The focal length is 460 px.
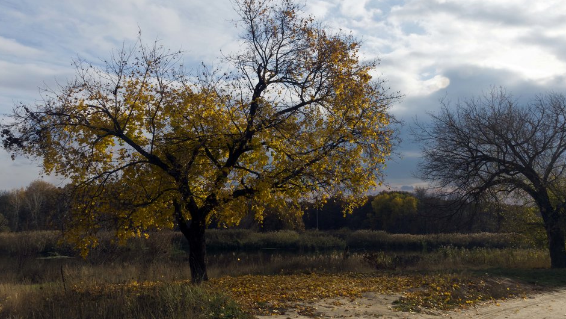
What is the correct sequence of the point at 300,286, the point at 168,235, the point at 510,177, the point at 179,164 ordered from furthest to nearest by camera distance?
the point at 168,235, the point at 510,177, the point at 300,286, the point at 179,164

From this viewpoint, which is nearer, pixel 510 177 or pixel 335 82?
pixel 335 82

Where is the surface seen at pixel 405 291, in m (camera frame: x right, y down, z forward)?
(3.22, 3.49, 12.24)

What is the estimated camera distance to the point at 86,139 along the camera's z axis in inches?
429

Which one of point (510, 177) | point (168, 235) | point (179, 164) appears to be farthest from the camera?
point (168, 235)

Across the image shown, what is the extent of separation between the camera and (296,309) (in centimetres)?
943

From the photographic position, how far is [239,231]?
139 ft

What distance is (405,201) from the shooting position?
5850 centimetres

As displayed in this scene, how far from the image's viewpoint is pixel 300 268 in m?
18.9

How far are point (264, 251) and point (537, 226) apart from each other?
74.8 ft

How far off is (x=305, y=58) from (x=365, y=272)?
8914 mm

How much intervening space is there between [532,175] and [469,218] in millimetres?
2911

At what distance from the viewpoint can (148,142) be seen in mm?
11597

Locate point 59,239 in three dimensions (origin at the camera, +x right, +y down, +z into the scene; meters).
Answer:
(-5.59, 1.99, 11.35)

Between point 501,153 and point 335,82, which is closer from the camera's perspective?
point 335,82

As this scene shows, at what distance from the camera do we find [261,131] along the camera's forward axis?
11458 mm

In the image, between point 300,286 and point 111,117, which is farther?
point 300,286

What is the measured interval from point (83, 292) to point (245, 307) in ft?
11.1

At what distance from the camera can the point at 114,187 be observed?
11087 millimetres

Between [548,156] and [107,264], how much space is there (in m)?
19.3

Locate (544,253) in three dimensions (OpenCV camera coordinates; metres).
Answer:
(12.11, 4.35, 21.59)

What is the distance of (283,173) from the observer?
11526mm

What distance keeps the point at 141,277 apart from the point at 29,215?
18.5 meters
